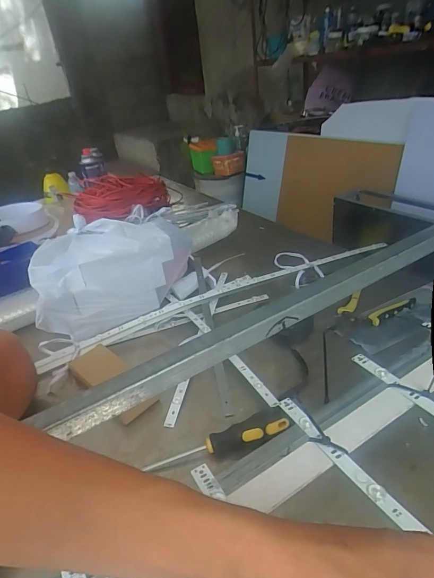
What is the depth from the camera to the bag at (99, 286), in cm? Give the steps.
Edge pixels: (28, 268), (187, 268)
True span across the line of sight ≈ 30.1 cm
Apparent span = 187 − 28 = 159 px
Focal length ≈ 370 px
Distance from the camera = focal length × true span ÷ apparent span = 370 × 30.1 ÷ 159 = 70.0 cm
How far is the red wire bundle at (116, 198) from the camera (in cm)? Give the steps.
Edge pixels: (73, 201), (168, 191)
True span across the line of sight ≈ 31.1 cm
Apparent span = √((168 − 73)² + (201 − 191)²) = 96 px
Distance from the camera = focal length × true span ÷ apparent span = 370 × 31.1 ÷ 96 = 119.9 cm
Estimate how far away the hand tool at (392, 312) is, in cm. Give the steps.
Edge pixels: (370, 321), (414, 297)
True span across the line of sight ≈ 8.2 cm
Apparent span = √((414 − 370)² + (321 − 297)²) = 50 px
Distance from the camera = focal length × true span ÷ apparent span = 370 × 8.2 ÷ 50 = 60.7 cm
